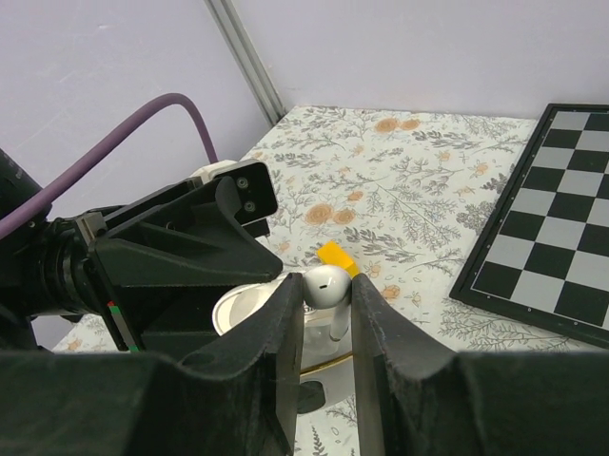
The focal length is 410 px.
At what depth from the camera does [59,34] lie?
561mm

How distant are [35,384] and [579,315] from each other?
383 millimetres

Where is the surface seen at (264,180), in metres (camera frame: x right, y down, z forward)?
(-0.028, -0.034, 0.298)

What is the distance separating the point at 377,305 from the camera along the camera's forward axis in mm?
107

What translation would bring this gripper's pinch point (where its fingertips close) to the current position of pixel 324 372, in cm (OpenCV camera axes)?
(-0.1, 3.4, 0.3)

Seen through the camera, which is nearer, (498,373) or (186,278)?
(498,373)

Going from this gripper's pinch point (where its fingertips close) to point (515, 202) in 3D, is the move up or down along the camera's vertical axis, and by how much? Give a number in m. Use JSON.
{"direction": "up", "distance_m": 0.047}

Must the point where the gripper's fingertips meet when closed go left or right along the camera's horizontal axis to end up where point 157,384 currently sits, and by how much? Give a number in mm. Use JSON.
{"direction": "left", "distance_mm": 20}

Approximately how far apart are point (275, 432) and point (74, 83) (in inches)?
25.39

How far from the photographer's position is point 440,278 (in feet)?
1.379

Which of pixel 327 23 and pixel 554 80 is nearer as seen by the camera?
pixel 554 80

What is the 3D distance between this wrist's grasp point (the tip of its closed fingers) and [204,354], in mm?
77

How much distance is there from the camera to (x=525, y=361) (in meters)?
0.032

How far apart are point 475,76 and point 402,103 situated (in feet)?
0.433

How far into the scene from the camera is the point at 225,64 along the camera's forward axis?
756 millimetres

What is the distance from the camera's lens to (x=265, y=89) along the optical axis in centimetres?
81.2

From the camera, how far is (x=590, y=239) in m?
0.361

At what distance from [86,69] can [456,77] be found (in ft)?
1.701

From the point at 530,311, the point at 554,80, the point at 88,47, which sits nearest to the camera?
the point at 530,311

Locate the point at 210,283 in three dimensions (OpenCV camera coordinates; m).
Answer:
(-0.037, 0.022, 0.166)

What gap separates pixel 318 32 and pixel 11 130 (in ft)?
1.472

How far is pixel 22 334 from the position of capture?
25.0 cm

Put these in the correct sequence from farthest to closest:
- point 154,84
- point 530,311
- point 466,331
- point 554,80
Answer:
point 154,84 → point 554,80 → point 466,331 → point 530,311

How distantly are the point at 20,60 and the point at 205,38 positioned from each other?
28.1cm

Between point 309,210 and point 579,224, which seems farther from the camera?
point 309,210

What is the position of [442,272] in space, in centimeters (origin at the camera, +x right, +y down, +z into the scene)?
(14.6, 4.7, 42.5)

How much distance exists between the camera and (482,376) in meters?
0.032
